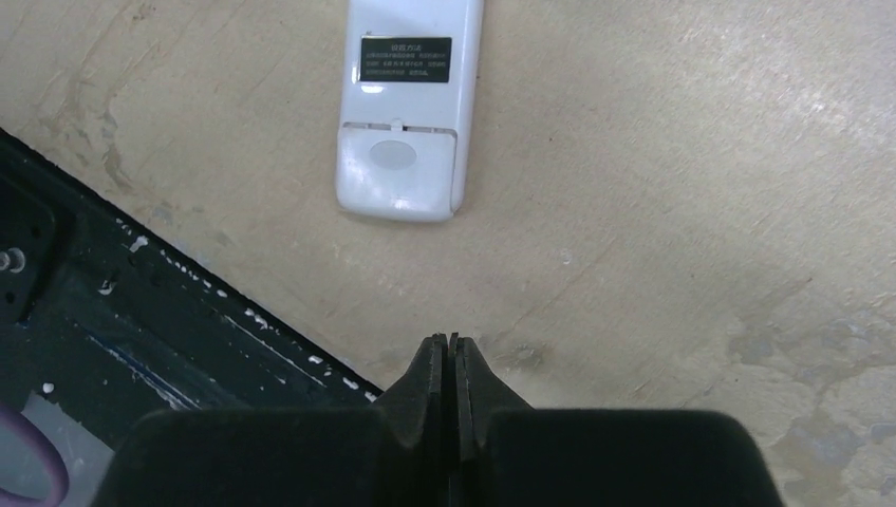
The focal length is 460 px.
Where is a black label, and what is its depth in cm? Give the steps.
Pixel: (399, 58)
Edge pixels: (405, 82), (406, 38)
Size in pixels = √((406 − 405)² + (82 − 38)²) = 44 px
Physical size ≈ 1.6 cm
Depth = focal length × physical size ÷ size in pixels = 460 × 1.6 ÷ 44 = 16.7 cm
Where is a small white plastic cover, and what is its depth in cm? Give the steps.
Pixel: (396, 163)
Edge pixels: (337, 170), (452, 177)
Size in pixels = √((452 − 337)² + (177 − 170)²) = 115 px
Physical size ≈ 4.8 cm
Depth = focal length × physical size ÷ size in pixels = 460 × 4.8 ÷ 115 = 19.2 cm
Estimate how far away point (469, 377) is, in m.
0.102
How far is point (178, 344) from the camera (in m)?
0.231
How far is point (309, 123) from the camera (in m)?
0.208
